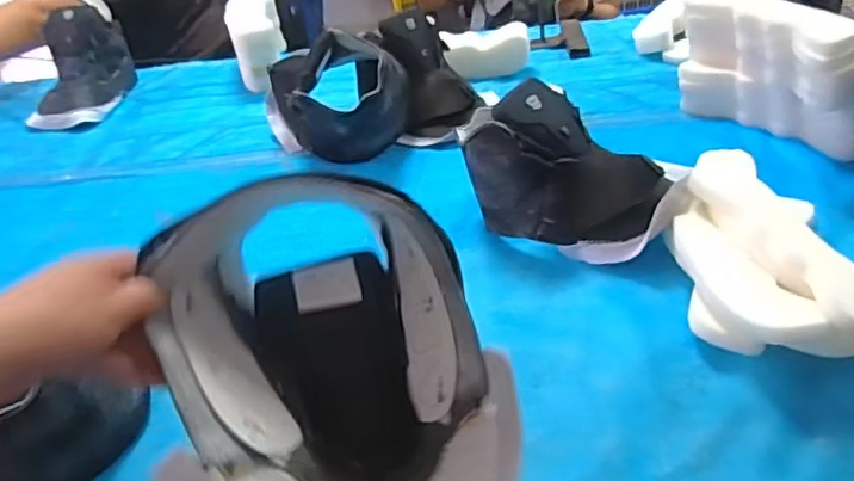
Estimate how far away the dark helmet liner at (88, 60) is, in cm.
126.8
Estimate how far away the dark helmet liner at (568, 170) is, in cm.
79.2
